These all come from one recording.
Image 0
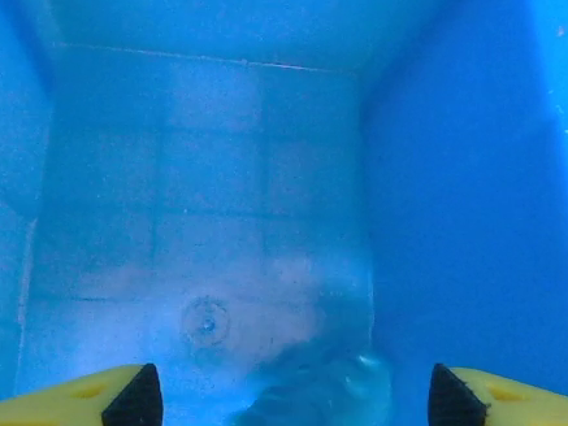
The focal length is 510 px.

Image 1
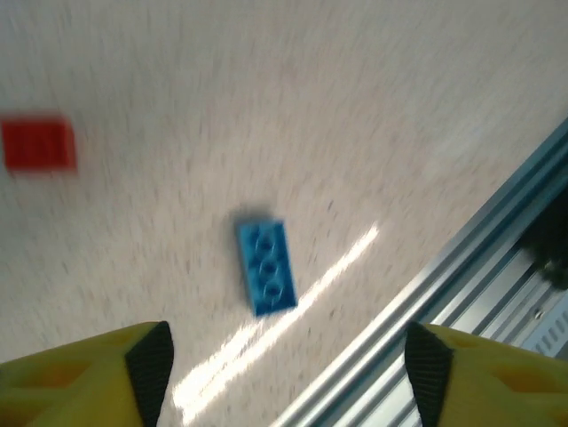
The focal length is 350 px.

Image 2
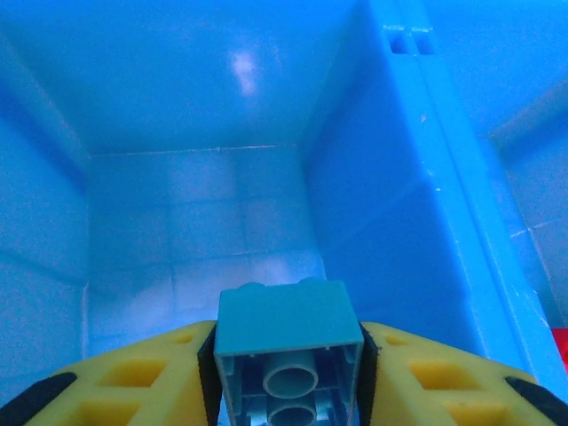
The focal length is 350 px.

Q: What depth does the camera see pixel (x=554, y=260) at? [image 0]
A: Roughly 101 mm.
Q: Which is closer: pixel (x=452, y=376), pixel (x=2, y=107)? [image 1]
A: Pixel (x=452, y=376) is closest.
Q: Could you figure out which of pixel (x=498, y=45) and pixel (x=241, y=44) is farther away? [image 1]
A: That's pixel (x=498, y=45).
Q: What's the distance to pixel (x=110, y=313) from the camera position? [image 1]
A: It's 231 mm away.
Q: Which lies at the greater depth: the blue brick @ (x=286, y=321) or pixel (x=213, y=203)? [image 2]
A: pixel (x=213, y=203)
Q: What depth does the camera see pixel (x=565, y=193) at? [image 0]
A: Close to 99 mm.
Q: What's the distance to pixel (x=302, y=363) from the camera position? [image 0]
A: Estimated at 182 mm.
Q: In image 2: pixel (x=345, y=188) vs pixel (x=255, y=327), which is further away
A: Pixel (x=345, y=188) is more distant.
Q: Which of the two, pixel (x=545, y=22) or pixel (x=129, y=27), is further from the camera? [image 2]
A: Pixel (x=545, y=22) is the more distant one.
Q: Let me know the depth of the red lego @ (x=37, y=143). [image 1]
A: Maybe 196 mm.
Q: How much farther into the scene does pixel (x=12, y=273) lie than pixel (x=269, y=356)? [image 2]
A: Depth difference is 35 mm.
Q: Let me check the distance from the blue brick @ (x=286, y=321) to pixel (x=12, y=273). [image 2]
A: About 98 mm apart.
